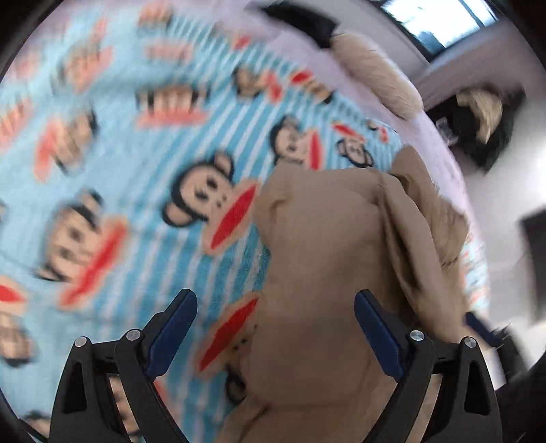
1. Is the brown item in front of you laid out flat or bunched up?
The brown item is bunched up.
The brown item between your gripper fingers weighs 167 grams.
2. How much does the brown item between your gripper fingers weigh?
The brown item weighs 167 grams.
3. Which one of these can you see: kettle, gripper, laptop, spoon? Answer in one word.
Gripper
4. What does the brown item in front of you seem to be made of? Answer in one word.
Fabric
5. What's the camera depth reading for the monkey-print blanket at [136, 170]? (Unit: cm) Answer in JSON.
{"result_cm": 12.1}
